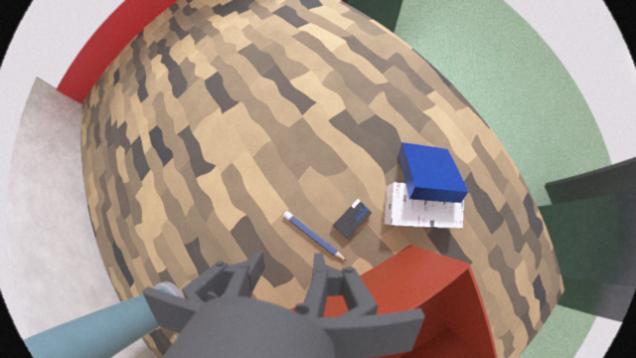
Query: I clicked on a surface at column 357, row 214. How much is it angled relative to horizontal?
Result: 0°
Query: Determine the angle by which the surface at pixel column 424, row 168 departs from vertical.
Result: 55°
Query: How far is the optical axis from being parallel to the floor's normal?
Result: 11°
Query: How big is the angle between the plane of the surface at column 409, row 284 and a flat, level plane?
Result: 90°
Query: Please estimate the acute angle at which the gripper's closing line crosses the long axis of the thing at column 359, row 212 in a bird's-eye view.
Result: 45°
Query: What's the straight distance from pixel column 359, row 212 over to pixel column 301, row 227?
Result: 9 cm
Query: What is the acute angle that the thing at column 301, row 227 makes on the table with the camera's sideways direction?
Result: 38°
